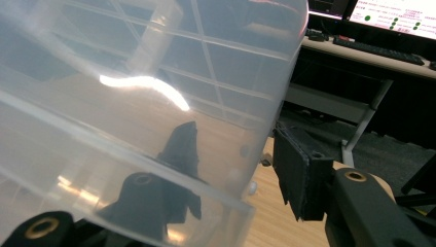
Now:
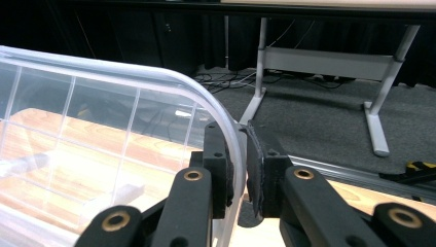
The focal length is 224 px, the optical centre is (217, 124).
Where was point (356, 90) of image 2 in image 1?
[336, 129]
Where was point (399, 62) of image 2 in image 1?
[373, 110]
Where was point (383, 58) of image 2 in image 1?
[361, 104]
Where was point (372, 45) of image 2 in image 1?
[354, 94]
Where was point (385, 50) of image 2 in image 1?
[363, 100]
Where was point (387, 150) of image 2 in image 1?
hidden
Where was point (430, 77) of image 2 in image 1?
[396, 131]
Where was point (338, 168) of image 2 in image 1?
hidden
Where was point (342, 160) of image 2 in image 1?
hidden
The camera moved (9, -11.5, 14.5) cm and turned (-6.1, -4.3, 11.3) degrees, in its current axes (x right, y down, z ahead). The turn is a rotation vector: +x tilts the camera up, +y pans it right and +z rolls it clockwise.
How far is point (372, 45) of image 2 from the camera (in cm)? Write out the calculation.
Same point in image 1: (354, 94)
Lens distortion: small
Corrected for the turn = (354, 94) rotated by (6.1, 4.3, -11.3) degrees = (371, 37)
Disparity in y = 37 - 45 = -8 px, too small to triangulate
Depth by eye ≈ 153.2 cm
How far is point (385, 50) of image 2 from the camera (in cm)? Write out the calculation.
Same point in image 1: (363, 100)
Lens distortion: small
Corrected for the turn = (363, 100) rotated by (6.1, 4.3, -11.3) degrees = (382, 41)
Disparity in y = 41 - 50 = -9 px, too small to triangulate
Depth by eye ≈ 151.3 cm
